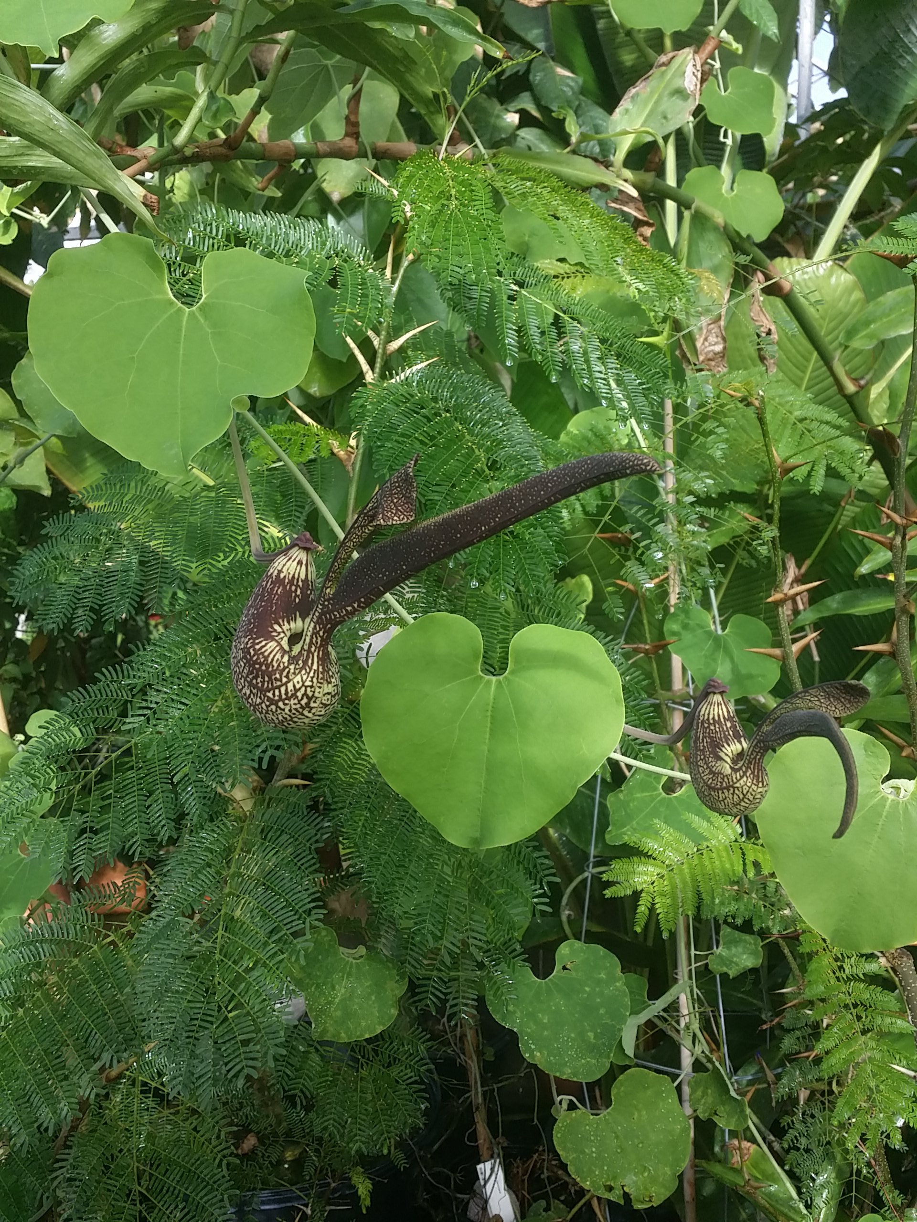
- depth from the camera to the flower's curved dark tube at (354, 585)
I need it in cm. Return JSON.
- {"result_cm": 26.5}
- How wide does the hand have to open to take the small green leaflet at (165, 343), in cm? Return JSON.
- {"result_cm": 7.4}
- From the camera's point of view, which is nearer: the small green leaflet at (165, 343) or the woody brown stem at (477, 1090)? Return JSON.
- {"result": "small green leaflet"}
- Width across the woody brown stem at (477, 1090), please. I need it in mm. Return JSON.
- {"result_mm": 5}
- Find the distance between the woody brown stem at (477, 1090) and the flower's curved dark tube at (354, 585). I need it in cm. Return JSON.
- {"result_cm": 32.4}
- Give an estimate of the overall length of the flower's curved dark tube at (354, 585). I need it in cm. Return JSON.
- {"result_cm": 11.6}
